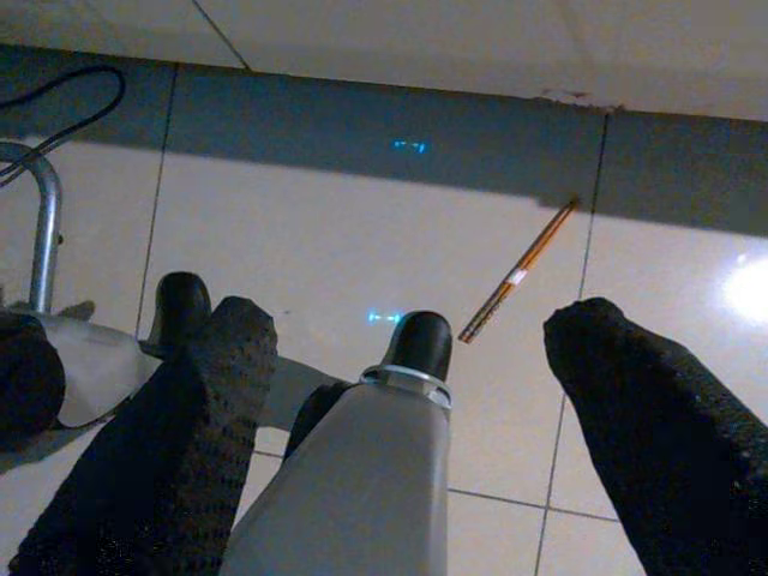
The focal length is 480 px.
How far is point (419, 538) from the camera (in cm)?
14.5
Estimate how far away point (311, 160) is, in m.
0.633
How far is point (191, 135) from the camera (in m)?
0.651
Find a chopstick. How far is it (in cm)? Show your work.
Pixel: (543, 240)
Endpoints: (463, 341), (577, 199)
Span in the image = √((577 - 463)² + (341 - 199)²) = 182 px
Physical span ≈ 22.5 cm
Distance from the camera = focal length × physical span / span in the image = 480 × 22.5 / 182 = 59.3 cm
